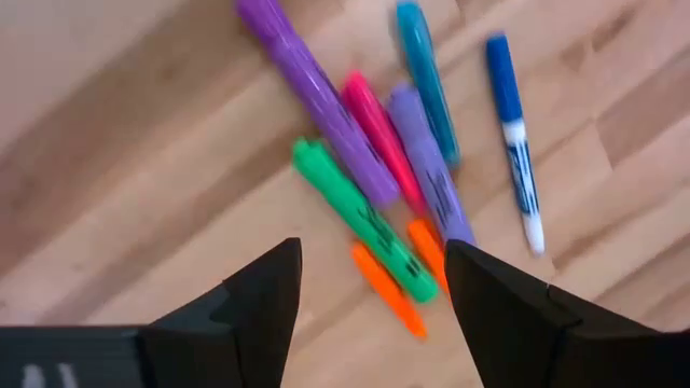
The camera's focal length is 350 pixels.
Q: how much distance between gripper fingers and the green marker at (x=313, y=161)
A: 48 millimeters
B: 80 millimeters
A: B
Q: how much distance between gripper fingers and the purple marker at (x=343, y=128)
A: 82 millimeters
B: 121 millimeters
C: 259 millimeters
D: 177 millimeters
A: A
Q: how much distance between gripper fingers and the orange marker at (x=374, y=273)
A: 102 millimeters
B: 22 millimeters
C: 47 millimeters
A: A
